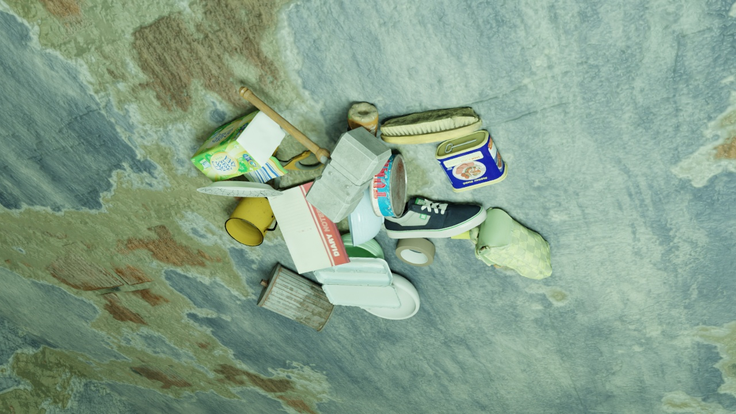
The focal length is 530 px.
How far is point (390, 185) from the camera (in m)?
1.058
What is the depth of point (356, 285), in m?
1.298
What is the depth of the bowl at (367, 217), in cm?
115.7
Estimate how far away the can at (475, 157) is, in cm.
103.0
